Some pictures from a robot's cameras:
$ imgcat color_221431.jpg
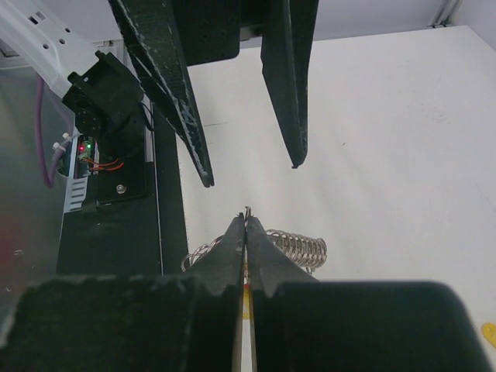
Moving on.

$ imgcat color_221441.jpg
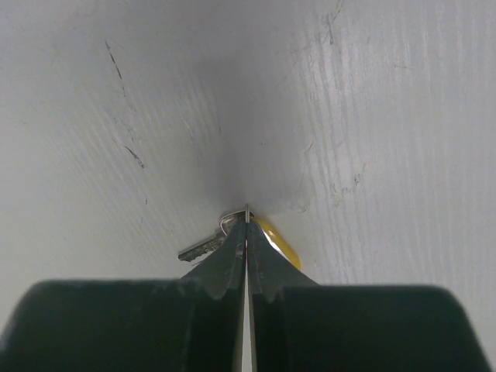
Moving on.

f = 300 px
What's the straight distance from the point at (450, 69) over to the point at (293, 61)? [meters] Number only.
0.064
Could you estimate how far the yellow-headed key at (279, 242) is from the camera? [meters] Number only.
0.163
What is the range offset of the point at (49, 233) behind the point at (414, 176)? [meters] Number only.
0.026
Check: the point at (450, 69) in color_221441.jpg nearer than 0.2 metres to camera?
Yes
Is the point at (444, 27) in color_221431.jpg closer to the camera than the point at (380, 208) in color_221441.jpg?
No
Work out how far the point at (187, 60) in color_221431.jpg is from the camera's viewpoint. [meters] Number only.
0.173
